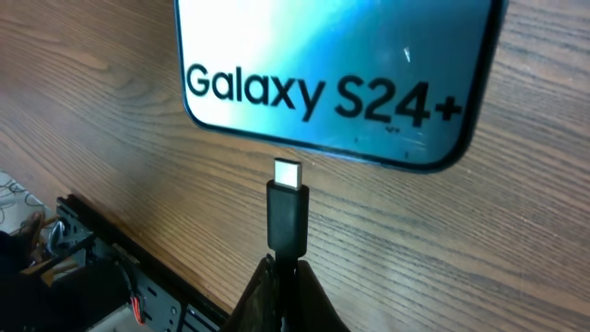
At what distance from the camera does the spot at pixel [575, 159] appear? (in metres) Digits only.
0.175

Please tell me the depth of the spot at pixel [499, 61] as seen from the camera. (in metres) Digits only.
0.181

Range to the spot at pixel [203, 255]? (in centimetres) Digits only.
33.5

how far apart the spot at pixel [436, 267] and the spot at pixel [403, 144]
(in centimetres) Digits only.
19.9

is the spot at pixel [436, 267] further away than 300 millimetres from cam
no

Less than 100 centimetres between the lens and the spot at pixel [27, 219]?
no

